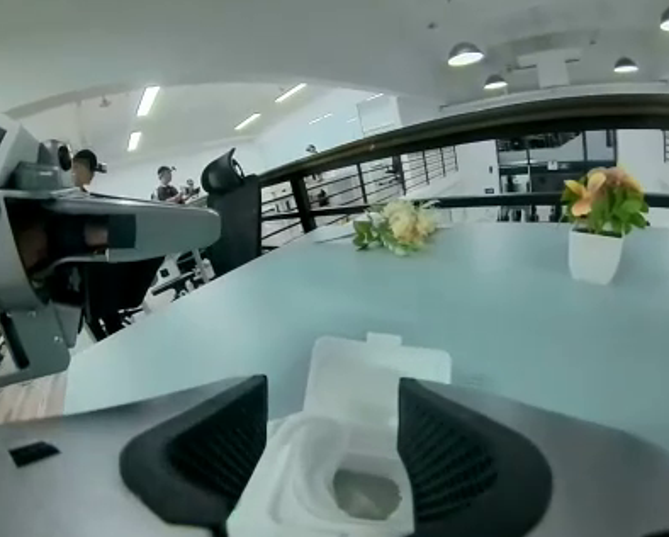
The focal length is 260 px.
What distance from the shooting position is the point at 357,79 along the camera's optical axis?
3.455 m

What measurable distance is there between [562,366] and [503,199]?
1.811 feet

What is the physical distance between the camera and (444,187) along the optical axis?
5.215m

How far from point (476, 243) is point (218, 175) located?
112.1cm

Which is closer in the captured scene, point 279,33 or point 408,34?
point 279,33

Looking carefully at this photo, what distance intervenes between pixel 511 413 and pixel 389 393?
8.8cm

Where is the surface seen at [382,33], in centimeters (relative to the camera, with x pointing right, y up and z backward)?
(76.7, 374.8, -314.6)

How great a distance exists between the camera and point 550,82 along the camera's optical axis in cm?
343.5

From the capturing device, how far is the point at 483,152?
5374 mm

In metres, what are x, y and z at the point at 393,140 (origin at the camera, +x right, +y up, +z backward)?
(0.171, 0.374, -0.688)

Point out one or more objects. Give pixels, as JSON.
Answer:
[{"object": "pack", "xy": [316, 522]}]

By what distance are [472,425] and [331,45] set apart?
13.558 feet

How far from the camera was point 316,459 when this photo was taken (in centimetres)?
11.4

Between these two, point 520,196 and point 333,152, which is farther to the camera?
point 333,152

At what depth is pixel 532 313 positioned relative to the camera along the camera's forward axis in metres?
0.236

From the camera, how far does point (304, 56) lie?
2.685 m

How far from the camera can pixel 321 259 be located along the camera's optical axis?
556 mm

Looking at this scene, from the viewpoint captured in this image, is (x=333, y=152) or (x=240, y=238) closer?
(x=333, y=152)
